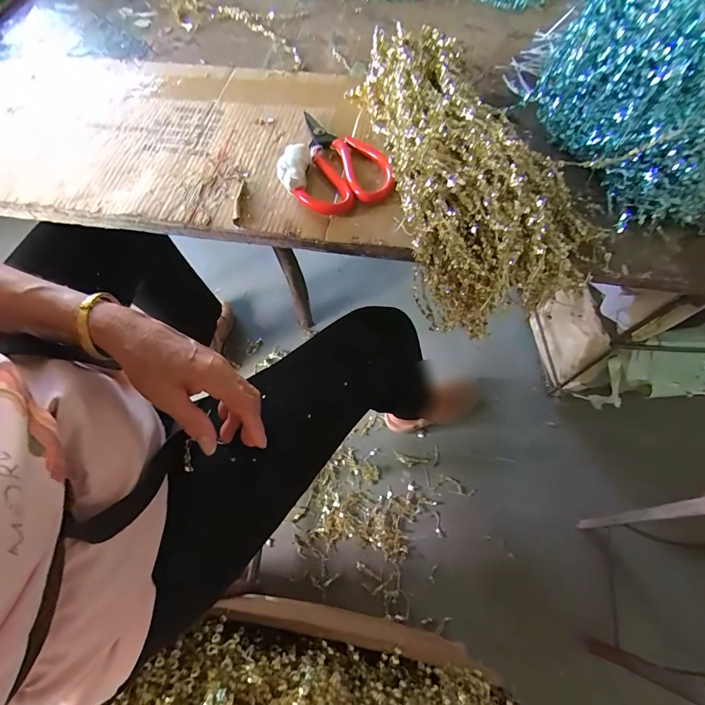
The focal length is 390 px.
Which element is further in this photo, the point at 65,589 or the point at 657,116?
the point at 657,116

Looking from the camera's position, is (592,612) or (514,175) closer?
(514,175)

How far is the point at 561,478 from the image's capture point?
2.789ft

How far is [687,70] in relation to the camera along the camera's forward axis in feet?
1.068

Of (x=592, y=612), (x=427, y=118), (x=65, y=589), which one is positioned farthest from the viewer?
(x=592, y=612)

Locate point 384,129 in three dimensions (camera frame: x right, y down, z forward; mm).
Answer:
(37, -259, 453)

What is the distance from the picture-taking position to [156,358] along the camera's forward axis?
0.999 ft

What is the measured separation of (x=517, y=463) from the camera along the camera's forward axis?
0.882 m

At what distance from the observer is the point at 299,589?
0.764 metres

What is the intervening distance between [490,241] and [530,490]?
2.265 feet

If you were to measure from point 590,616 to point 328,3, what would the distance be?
1.216 meters

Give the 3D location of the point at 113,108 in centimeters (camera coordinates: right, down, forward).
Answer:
(-31.8, -32.4, 52.0)

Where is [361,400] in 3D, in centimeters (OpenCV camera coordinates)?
(1.2, 6.1, 49.9)

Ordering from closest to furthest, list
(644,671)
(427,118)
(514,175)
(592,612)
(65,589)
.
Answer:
(65,589)
(514,175)
(427,118)
(644,671)
(592,612)

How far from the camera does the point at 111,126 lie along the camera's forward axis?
489 millimetres

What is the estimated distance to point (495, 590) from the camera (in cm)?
87.4

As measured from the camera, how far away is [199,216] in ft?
1.384

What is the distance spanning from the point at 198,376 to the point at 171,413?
3.6 cm

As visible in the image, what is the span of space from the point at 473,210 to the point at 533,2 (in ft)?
1.823

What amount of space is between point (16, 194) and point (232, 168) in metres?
0.242

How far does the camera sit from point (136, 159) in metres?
0.474

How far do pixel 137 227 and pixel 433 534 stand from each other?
0.744 m
